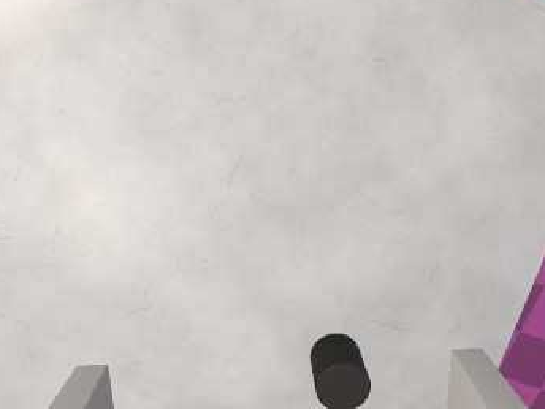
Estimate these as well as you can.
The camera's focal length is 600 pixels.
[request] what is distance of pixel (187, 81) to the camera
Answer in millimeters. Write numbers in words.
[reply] two hundred forty-five millimetres
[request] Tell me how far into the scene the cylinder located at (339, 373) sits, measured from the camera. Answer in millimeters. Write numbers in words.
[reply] two hundred forty-nine millimetres
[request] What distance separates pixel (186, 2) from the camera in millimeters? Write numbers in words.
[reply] two hundred thirty-seven millimetres
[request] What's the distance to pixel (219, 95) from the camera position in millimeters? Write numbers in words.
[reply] two hundred forty-six millimetres
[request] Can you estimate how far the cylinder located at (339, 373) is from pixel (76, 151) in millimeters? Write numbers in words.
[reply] one hundred forty-four millimetres
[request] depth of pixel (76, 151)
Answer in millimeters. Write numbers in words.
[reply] two hundred fifty-one millimetres
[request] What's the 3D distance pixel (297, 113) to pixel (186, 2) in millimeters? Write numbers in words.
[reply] sixty-one millimetres
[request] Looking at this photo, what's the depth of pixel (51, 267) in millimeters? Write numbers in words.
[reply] two hundred sixty-three millimetres
